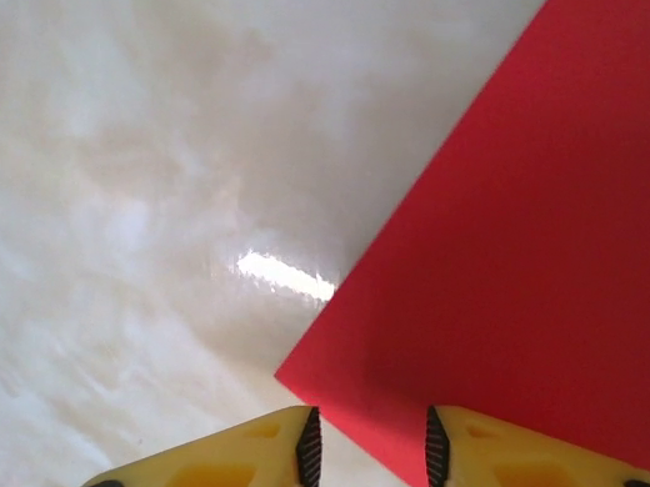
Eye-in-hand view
**Question:** Align with the red paper sheet located at <566, 281>: left or right?
A) right
B) left
**Answer:** A

